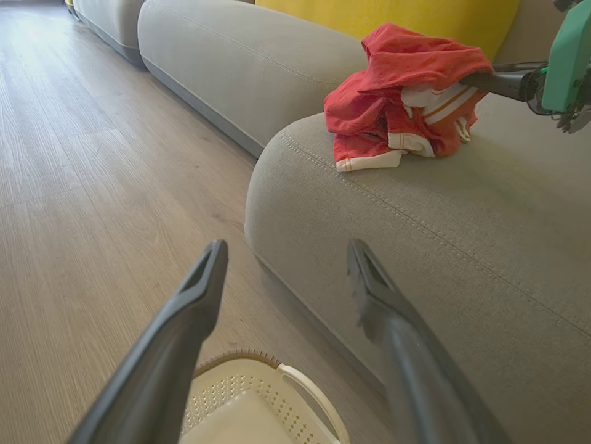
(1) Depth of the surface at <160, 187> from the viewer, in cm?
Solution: Roughly 83.5 cm
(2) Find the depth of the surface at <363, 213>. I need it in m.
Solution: Roughly 0.365 m
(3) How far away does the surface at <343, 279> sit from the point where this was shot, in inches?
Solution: Roughly 16.0 in
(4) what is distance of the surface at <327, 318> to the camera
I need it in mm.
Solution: Roughly 458 mm
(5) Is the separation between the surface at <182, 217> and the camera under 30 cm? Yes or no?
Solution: No
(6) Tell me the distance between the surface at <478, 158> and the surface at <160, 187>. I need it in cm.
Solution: Roughly 76.0 cm
